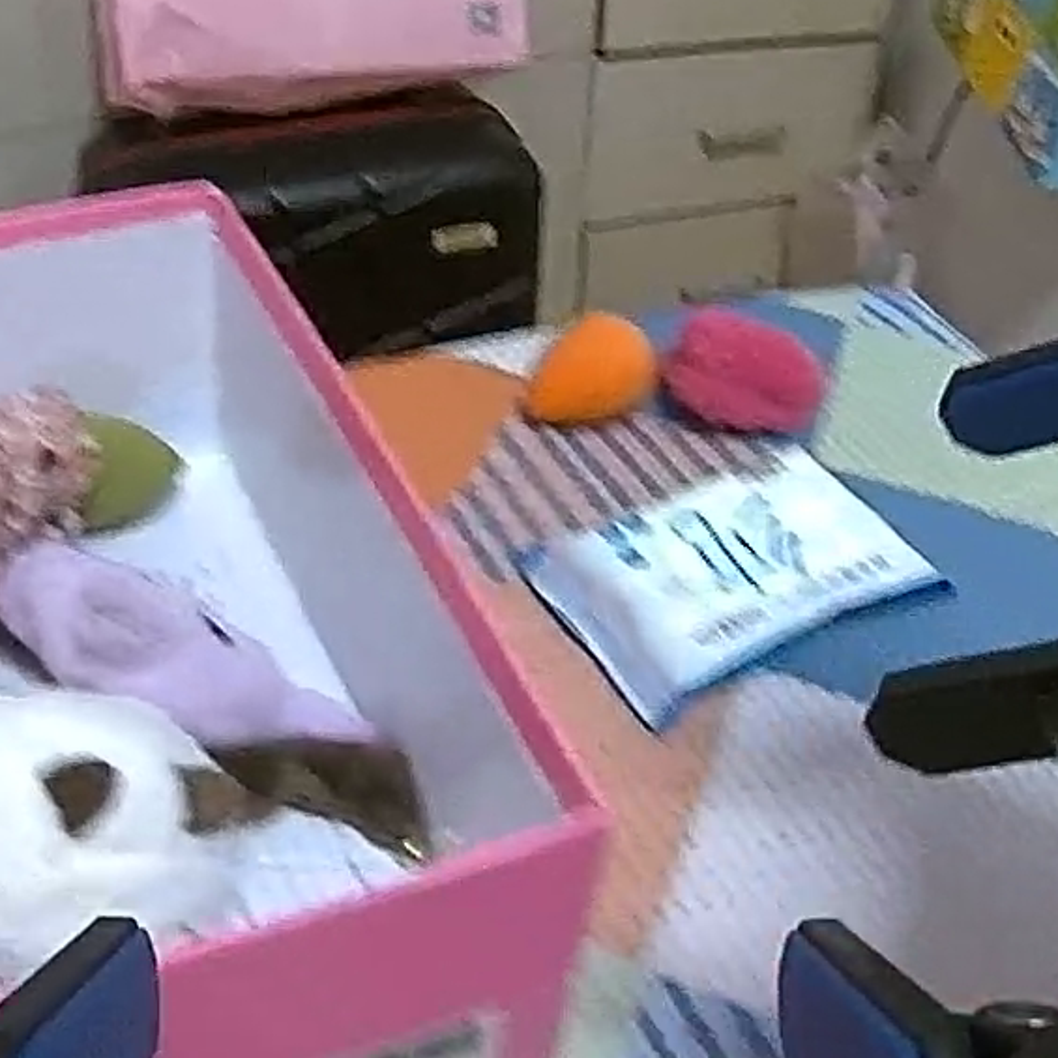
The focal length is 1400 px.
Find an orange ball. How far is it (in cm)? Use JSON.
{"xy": [600, 371], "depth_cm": 51.8}
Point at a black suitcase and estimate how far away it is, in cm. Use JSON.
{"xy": [401, 210], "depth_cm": 100.9}
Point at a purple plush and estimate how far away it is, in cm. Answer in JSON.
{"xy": [100, 624], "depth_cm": 35.1}
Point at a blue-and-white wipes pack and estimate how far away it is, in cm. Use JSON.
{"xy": [703, 583], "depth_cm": 43.9}
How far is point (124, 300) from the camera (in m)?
0.454
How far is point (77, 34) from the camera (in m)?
1.042
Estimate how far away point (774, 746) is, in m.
0.417
